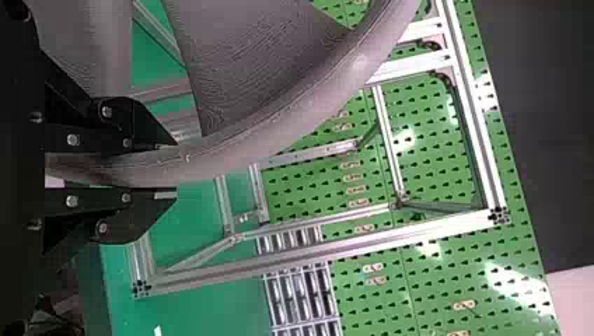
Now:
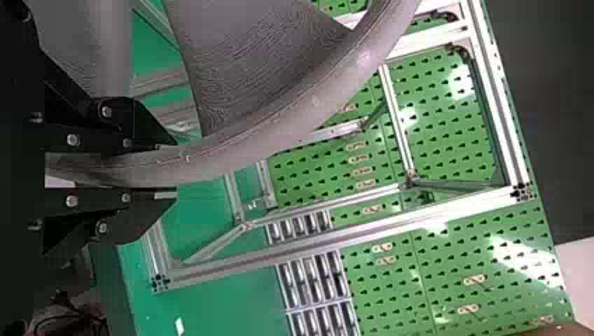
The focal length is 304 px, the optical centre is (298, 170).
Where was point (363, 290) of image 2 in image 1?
[352, 310]
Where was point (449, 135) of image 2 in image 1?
[442, 158]
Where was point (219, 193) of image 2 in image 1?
[210, 205]
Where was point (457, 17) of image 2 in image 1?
[440, 46]
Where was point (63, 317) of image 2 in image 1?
[46, 322]
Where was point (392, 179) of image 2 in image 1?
[385, 199]
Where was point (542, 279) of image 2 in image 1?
[533, 307]
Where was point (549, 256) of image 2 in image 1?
[540, 285]
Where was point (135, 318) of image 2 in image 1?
[112, 322]
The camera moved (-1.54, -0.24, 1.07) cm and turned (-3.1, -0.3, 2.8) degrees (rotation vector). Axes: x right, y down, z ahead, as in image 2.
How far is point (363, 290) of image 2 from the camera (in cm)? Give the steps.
Match in image 1: (352, 310)
Lens distortion: small
Without the rotation = (352, 310) rotated by (3.1, 0.3, -2.8) degrees = (359, 288)
Disparity in x = 359 - 363 = -4 px, too small to triangulate
Depth: about 115.6 cm
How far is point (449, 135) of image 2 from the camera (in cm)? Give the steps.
Match in image 1: (442, 158)
Lens distortion: small
Without the rotation = (442, 158) rotated by (3.1, 0.3, -2.8) degrees = (443, 134)
Disparity in x = 443 - 449 = -6 px, too small to triangulate
Depth: about 114.3 cm
